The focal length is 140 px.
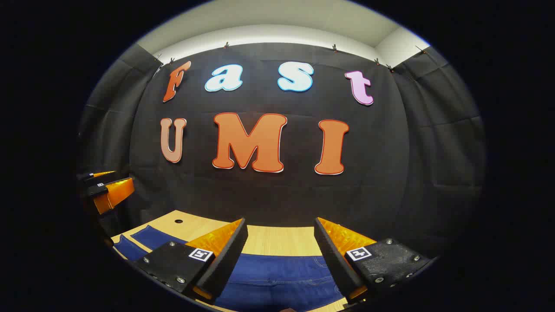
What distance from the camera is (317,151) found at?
608mm

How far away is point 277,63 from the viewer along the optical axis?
547mm

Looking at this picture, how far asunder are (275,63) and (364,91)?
0.509m

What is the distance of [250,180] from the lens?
631 millimetres

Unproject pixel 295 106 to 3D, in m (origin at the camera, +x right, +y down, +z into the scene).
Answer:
(0.077, -0.271, 0.579)

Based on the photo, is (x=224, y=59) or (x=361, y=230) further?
(x=361, y=230)

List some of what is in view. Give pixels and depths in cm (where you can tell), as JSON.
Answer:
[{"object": "table", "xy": [277, 240], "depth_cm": 57.8}, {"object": "jeans", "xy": [282, 277]}]

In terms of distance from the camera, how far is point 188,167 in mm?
621

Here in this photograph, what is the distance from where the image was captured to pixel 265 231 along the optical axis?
66.5cm

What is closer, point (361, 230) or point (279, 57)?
point (279, 57)

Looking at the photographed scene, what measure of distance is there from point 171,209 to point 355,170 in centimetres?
113.4

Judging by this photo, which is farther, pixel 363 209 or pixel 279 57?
pixel 363 209

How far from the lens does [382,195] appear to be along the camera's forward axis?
65.0 centimetres

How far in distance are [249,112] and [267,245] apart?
0.692 m

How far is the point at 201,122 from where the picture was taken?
0.584m

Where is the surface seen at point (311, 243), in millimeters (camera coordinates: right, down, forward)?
(157, 458, 540)

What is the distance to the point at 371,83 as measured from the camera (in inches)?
22.20

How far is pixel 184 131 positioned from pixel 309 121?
24.63 inches
